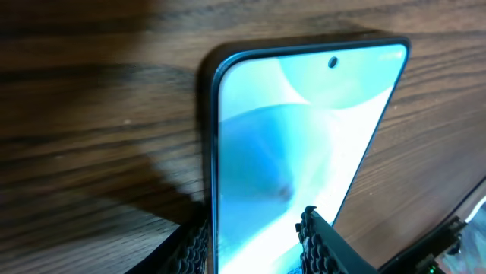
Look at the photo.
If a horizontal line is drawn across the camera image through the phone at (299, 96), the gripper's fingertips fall below it.
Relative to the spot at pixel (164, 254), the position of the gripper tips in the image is higher.
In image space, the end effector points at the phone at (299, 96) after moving up.
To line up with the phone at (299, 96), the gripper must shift right.
